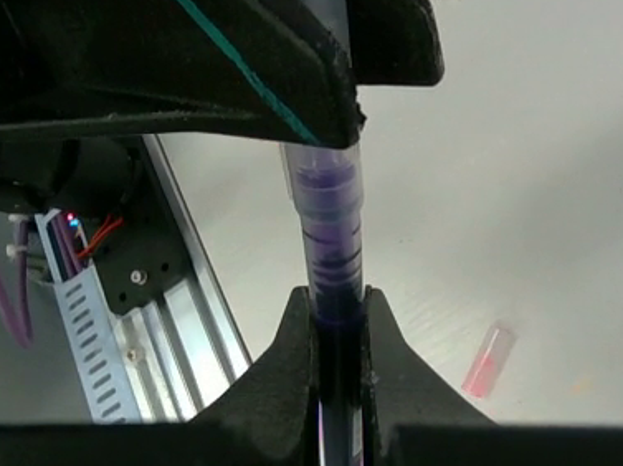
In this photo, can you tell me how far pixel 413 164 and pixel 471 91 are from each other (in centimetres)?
5.7

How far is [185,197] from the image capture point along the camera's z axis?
47.0 cm

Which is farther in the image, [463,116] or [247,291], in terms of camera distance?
[247,291]

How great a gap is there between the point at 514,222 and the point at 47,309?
355 millimetres

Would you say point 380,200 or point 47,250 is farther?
point 47,250

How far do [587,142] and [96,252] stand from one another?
34.3 centimetres

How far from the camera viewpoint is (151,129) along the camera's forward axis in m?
0.100

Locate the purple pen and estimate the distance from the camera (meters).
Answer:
(328, 205), 0.102 meters

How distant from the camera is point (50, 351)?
49.6cm

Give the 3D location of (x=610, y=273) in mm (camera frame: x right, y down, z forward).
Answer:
(159, 22, 333)

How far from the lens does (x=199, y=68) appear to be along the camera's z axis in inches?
3.46

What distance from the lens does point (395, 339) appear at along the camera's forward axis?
112 mm

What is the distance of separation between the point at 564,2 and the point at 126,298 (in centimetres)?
35.0

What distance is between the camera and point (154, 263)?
0.458 m

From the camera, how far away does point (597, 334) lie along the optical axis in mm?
331

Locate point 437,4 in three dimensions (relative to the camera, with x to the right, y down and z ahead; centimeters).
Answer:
(8.2, -14.8, 41.0)

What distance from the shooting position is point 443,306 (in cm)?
37.1
